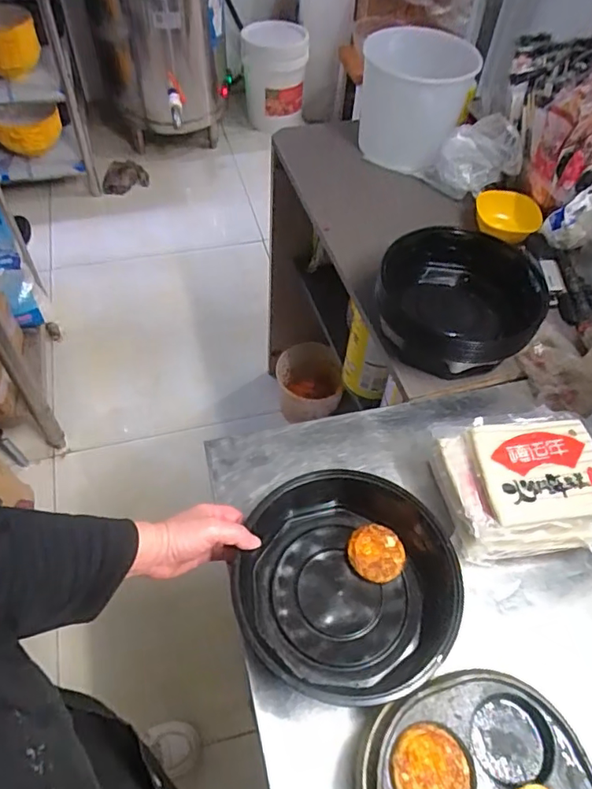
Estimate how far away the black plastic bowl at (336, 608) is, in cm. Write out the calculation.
Edges: (350, 470), (350, 707)
Physical size ≈ 24.7 cm
Size in the image = 707 - 470 = 237 px
Focal length ≈ 540 px
Distance from the camera = focal length · physical size / size in the image = 540 · 24.7 / 237 = 56.3 cm
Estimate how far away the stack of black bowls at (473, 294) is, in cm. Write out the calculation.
Edges: (376, 299), (550, 299)
Physical size ≈ 25.0 cm
Size in the image = 550 - 376 = 174 px
Distance from the camera = focal length · physical size / size in the image = 540 · 25.0 / 174 = 77.6 cm
